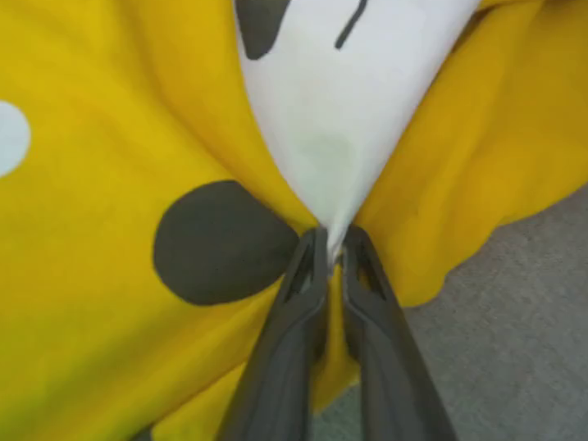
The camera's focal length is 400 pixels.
1. Could you tell me how far apart the surface at (97, 10) and the surface at (279, 129) really are (millimeters)?
Just about 51 mm.
2. I'd like the distance from the camera to the surface at (279, 129). Answer in millimeters.
Somewhere near 99 mm.
3. Say whether the surface at (167, 145) is located less than 50 mm from the camera that shot this. (yes/no)
no
4. How far does the camera sit from the surface at (170, 199) (millimeters)?
About 97 mm.
5. Tell me the distance between the camera and the surface at (495, 419). Answer in millimeters.
The depth is 109 mm.
6. Please report the distance between the lens and the surface at (140, 219). Answer in millimeters.
I'd estimate 96 mm.
